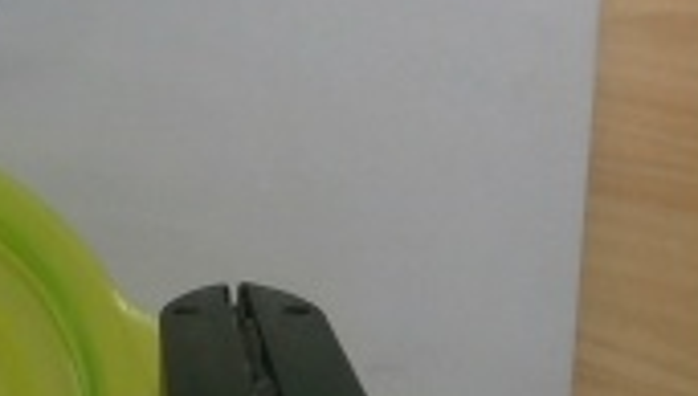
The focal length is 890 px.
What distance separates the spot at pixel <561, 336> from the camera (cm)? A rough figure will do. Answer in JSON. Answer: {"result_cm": 21}
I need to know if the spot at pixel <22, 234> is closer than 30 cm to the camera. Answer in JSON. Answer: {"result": true}
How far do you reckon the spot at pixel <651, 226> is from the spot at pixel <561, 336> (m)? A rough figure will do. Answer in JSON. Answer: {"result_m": 0.05}
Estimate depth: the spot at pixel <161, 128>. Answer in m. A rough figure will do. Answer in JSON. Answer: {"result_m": 0.23}
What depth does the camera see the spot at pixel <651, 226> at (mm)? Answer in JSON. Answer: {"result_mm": 236}
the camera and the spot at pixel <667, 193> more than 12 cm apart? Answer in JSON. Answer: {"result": true}
